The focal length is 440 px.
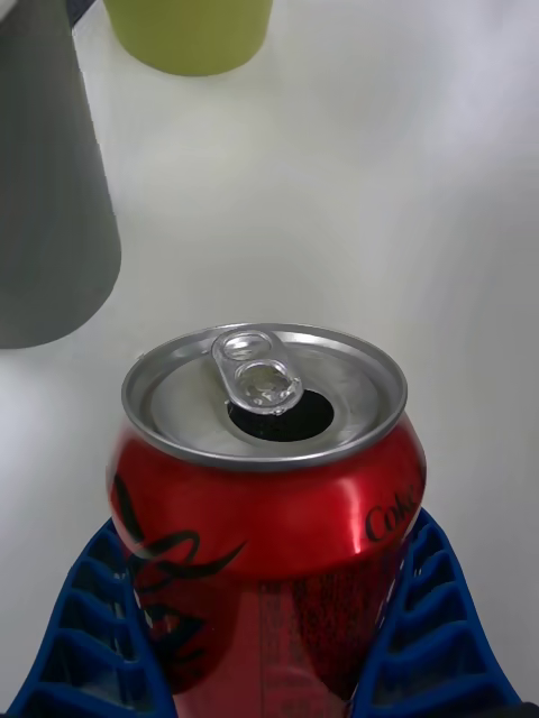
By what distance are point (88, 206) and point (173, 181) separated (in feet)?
0.478

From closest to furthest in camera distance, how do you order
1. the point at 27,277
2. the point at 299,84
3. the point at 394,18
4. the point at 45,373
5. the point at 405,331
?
the point at 27,277 → the point at 45,373 → the point at 405,331 → the point at 299,84 → the point at 394,18

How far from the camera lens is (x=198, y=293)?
365mm

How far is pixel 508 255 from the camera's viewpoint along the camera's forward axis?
407mm

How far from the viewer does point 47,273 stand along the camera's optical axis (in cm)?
27.0

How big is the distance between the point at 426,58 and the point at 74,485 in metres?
0.538

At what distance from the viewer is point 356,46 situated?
1.523ft

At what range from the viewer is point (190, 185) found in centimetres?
39.4

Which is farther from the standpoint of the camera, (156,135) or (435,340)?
(156,135)

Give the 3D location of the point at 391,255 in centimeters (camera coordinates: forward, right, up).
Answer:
(39.4, 11.0, 9.5)

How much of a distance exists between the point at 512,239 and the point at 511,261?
0.081 ft

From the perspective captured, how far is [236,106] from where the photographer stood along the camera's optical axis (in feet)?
1.395

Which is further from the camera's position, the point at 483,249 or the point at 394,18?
the point at 394,18

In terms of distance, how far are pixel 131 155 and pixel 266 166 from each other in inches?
4.83

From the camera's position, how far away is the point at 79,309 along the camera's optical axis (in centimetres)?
32.7

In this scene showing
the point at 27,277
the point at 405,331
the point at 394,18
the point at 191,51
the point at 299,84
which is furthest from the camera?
the point at 394,18

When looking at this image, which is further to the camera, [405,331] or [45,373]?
[405,331]

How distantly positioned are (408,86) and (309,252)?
0.230 metres

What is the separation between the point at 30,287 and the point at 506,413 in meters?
0.366

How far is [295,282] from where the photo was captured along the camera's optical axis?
1.235 feet

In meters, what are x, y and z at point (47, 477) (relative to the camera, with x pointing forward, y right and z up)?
(0.312, -0.157, -0.083)

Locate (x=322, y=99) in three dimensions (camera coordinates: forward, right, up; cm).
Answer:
(43.8, 5.5, 26.2)

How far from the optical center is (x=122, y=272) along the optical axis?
1.193ft
